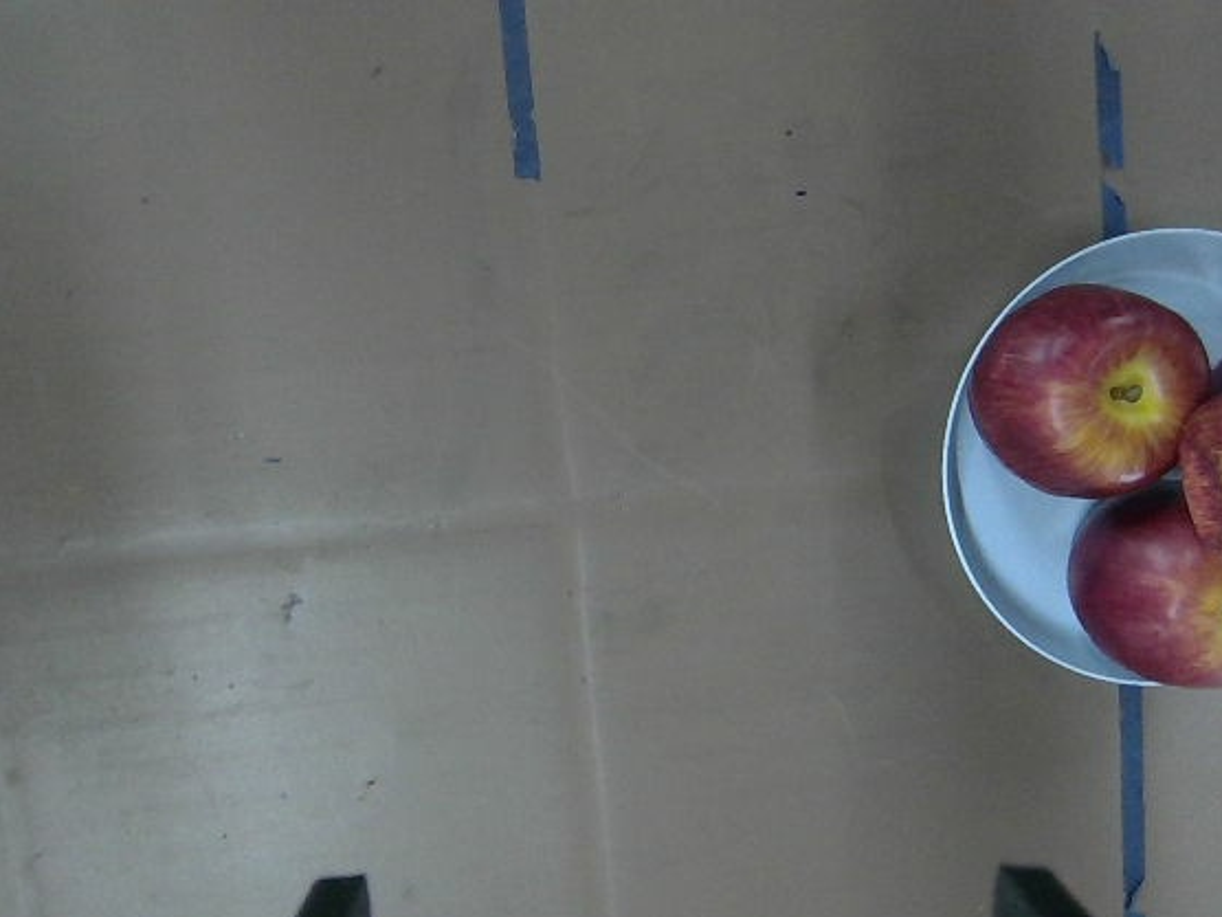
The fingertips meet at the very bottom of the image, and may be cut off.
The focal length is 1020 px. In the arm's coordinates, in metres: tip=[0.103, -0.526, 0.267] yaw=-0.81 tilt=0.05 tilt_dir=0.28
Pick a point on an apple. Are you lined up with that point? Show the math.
Apple: pixel (1086, 383)
Going straight down, the gripper lands at: (619, 634)
Error right in the image ≈ 0.159 m
Error up in the image ≈ 0.094 m
Image right, in the arm's axes = (cos(yaw), sin(yaw)) = (cos(-0.81), sin(-0.81)) = (0.689, -0.724)
Image up, in the arm's axes = (-sin(yaw), cos(yaw)) = (0.724, 0.689)
Move = error right * image right + error up * image up = 0.159 * (0.689, -0.724) + 0.094 * (0.724, 0.689) = (0.178, -0.050) m
New position = tip + move = (0.103, -0.526) + (0.178, -0.050) = (0.281, -0.576) m
Distance to move = sqrt(0.178^2 + (-0.050)^2) = 0.185 m
Lined up (within 0.02 m)? 0.185 >= 0.02, so no
